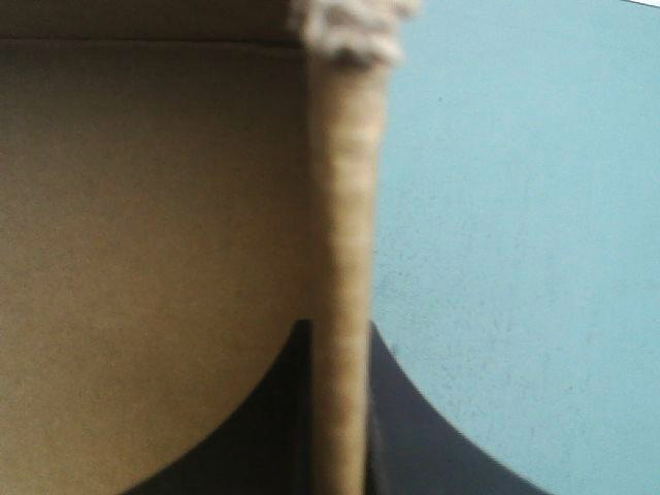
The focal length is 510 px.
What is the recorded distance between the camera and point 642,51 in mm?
462

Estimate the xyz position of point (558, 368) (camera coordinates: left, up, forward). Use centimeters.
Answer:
(-17.2, -10.9, 38.6)

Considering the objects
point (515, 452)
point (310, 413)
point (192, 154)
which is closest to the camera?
point (310, 413)

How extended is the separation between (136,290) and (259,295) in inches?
1.48

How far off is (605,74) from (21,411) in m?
0.488

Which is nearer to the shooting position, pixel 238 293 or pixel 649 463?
pixel 238 293

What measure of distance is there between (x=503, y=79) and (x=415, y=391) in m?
0.417

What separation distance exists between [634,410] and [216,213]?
373mm

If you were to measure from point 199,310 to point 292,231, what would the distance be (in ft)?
0.125

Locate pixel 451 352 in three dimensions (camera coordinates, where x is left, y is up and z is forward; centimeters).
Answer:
(-9.2, -9.7, 38.6)

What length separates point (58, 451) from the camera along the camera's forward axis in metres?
0.161

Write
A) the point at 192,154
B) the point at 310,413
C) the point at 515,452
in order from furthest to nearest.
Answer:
1. the point at 515,452
2. the point at 192,154
3. the point at 310,413

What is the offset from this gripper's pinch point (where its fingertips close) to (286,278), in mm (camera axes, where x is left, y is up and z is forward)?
(14, 15, 34)

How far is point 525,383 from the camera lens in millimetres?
382

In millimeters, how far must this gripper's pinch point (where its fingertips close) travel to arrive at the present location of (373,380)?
32

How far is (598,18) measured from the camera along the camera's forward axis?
469 mm

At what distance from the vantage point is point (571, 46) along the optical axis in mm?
460

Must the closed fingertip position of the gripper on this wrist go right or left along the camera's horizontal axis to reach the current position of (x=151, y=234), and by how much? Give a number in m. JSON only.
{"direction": "left", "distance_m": 0.055}

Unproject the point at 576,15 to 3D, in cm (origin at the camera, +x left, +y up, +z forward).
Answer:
(-22.6, 18.9, 46.9)

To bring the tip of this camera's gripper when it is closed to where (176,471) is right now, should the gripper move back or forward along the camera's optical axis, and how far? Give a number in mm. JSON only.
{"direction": "back", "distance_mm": 58}

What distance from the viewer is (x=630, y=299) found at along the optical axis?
402mm

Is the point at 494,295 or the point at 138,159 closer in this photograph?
the point at 138,159

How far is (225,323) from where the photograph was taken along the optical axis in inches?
6.24

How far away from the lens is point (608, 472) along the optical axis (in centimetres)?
36.8

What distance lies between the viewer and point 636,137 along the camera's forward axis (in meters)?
0.439

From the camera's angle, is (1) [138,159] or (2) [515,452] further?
(2) [515,452]

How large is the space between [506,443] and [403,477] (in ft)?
1.162
